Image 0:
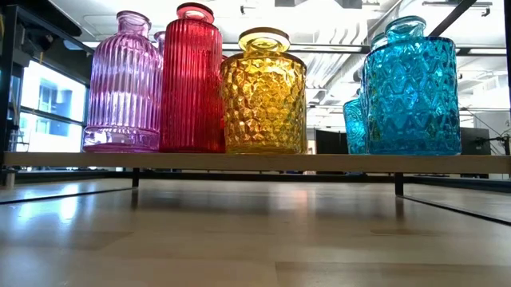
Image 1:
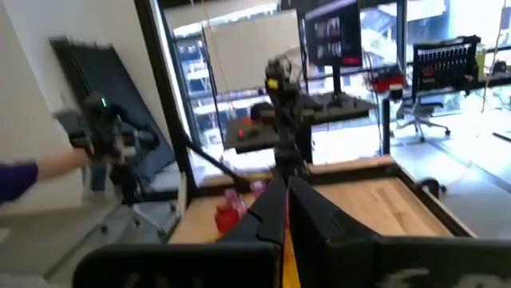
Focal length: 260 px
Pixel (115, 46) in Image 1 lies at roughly 3.27 metres from the camera.
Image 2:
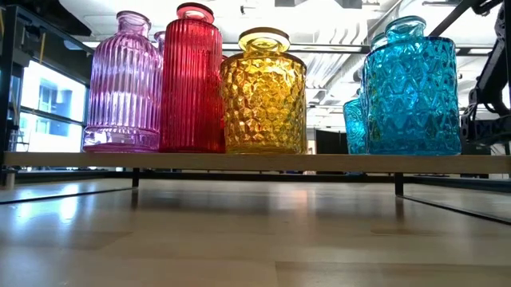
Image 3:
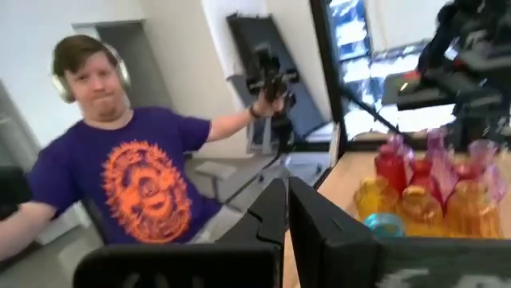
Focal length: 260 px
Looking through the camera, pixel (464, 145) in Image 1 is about 2.94 metres away.
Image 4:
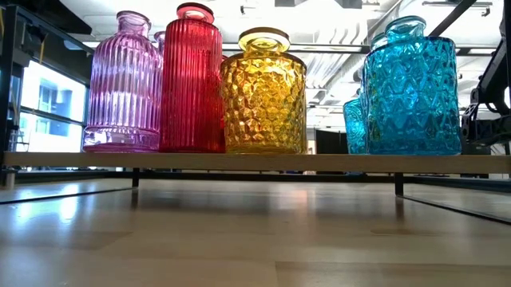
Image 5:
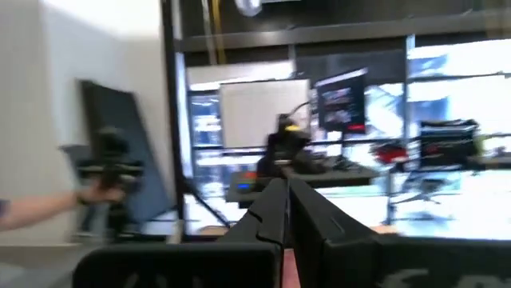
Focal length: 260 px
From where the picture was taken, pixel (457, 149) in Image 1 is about 2.87 metres away.
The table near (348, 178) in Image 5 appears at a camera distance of 1.25 metres.
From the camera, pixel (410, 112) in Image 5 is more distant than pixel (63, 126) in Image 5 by 0.95 metres.
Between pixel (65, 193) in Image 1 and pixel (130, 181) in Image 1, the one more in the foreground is pixel (130, 181) in Image 1.
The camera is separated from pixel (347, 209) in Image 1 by 0.76 metres.
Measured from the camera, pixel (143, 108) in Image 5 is 3.51 metres away.
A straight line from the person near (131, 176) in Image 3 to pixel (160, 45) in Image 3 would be 3.28 metres long.
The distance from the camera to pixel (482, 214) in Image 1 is 1.86 metres.
